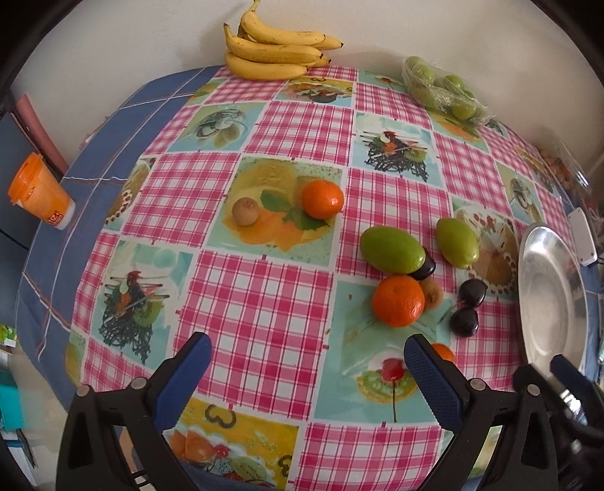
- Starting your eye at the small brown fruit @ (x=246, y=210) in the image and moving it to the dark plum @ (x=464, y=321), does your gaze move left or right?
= right
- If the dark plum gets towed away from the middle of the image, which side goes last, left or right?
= left
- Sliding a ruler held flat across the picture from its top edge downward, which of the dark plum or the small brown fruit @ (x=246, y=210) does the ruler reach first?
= the small brown fruit
